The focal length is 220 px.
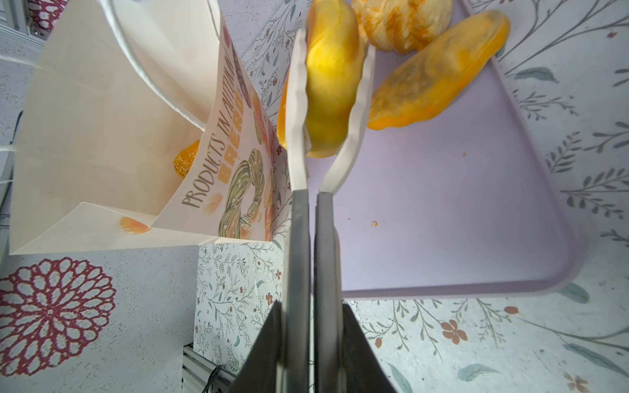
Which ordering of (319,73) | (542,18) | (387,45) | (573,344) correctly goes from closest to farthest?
(319,73), (573,344), (542,18), (387,45)

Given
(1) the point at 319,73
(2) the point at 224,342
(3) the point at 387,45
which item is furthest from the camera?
(2) the point at 224,342

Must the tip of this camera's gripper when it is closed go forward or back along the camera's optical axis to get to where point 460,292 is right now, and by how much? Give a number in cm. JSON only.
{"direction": "forward", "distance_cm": 9.3}

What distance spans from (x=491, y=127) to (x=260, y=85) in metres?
0.456

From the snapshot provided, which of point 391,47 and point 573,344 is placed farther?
point 391,47

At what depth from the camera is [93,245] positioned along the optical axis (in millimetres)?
190

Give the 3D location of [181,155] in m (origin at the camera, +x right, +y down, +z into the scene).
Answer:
(-0.172, -0.043, 0.289)

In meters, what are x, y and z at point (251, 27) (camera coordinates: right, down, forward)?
(-0.161, -0.401, 0.577)

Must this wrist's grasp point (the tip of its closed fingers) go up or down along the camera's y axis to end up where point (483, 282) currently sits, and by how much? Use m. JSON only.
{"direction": "down", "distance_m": 0.020}

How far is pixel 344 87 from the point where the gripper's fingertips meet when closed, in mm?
97

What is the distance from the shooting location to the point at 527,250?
165 millimetres

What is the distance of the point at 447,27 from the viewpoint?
215 mm

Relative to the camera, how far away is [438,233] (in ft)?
0.683

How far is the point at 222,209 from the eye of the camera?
0.673 ft

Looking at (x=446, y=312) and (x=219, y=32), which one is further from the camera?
(x=446, y=312)

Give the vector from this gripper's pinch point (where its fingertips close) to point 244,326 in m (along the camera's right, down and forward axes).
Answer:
(-0.129, 0.192, 0.326)

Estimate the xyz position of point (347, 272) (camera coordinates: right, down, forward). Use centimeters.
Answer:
(4.3, 9.5, 27.2)

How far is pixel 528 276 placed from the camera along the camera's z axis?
0.534 ft

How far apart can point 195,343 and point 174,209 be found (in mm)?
586

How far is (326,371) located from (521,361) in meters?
0.193

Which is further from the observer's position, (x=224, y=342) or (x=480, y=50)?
(x=224, y=342)

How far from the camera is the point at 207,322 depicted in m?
0.532

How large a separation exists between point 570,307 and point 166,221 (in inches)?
11.00

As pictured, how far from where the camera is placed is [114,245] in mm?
209

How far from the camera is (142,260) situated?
598 millimetres

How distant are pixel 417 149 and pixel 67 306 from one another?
0.757 metres

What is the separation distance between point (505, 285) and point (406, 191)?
0.107m
